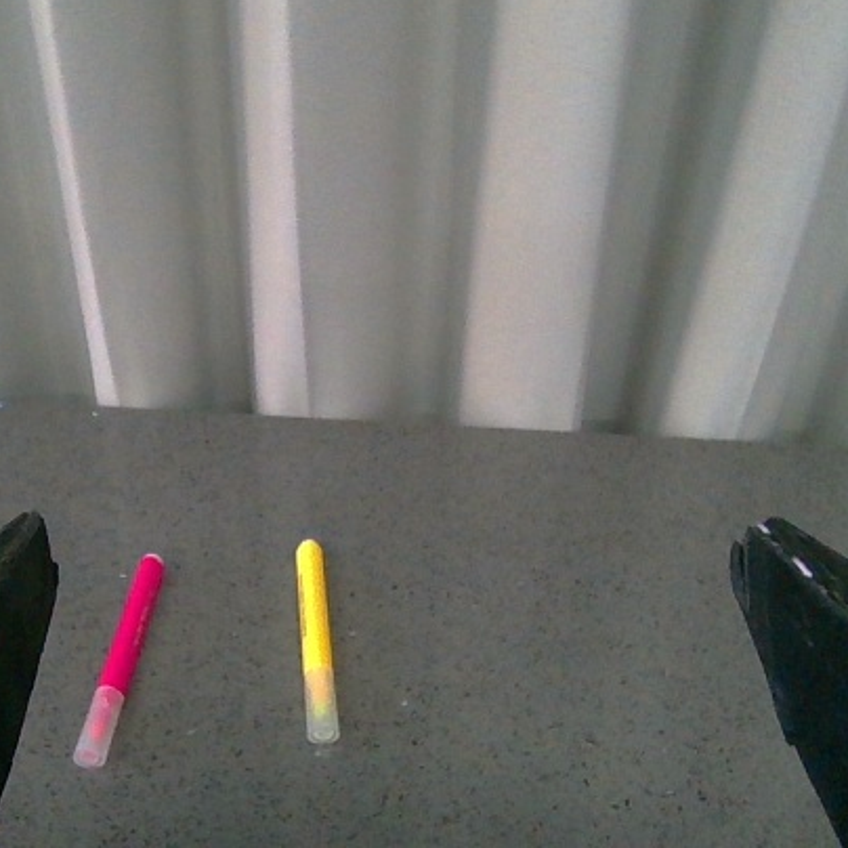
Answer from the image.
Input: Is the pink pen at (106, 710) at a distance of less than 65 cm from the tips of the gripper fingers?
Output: yes
